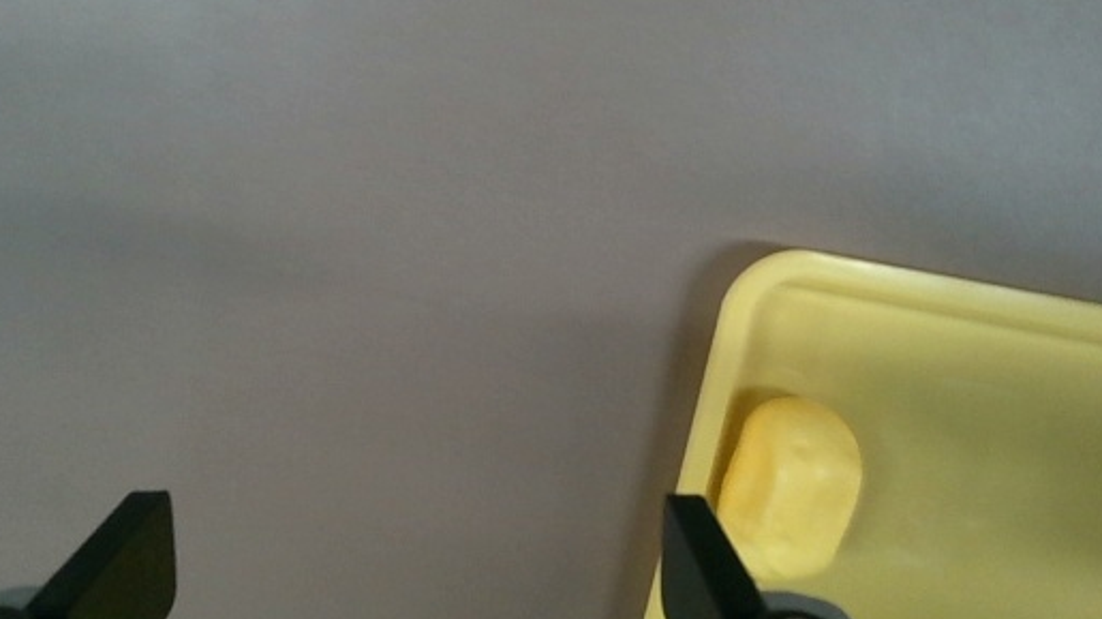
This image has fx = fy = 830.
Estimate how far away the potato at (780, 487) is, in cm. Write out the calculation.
Real span ~ 6.5 cm
Edges: (726, 466), (851, 514)
Span in the image = sqrt((851 - 726)**2 + (514 - 466)**2) = 134 px
Depth = focal length * real span / span in the image = 830 * 6.5 / 134 = 40.3 cm
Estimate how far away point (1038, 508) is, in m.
0.43
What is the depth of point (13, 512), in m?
0.49
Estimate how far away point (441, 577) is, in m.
0.46
